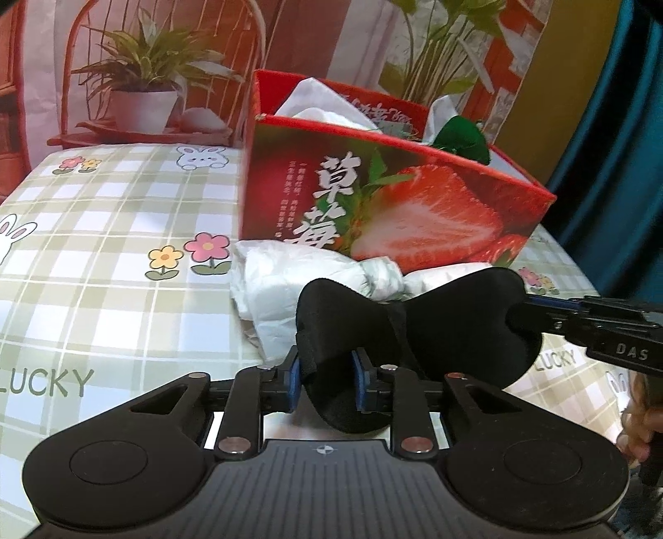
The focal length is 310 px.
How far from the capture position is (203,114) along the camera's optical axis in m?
0.456

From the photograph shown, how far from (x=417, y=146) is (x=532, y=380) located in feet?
0.734

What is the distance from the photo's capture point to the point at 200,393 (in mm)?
82

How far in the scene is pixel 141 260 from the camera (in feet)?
0.694

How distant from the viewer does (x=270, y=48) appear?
0.394m

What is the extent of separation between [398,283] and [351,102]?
0.260m

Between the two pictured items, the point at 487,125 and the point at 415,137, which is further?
the point at 487,125

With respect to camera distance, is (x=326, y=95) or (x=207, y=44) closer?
(x=326, y=95)

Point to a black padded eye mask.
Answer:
[435, 328]

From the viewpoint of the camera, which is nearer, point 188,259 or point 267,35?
point 188,259

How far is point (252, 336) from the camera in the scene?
0.194 metres

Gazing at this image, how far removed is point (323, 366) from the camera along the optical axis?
0.449 feet

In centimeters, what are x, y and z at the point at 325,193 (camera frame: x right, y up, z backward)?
(0.0, 5.7, -19.9)

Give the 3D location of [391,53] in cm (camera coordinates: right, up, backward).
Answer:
(11.1, 38.4, -41.7)

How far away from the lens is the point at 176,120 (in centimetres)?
45.2

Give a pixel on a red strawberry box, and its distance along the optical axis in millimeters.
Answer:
(373, 199), 210 millimeters

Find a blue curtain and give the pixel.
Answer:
(622,166)

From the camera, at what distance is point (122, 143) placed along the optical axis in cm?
45.1

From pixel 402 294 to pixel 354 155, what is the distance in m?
0.115

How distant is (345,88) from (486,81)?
0.337 meters
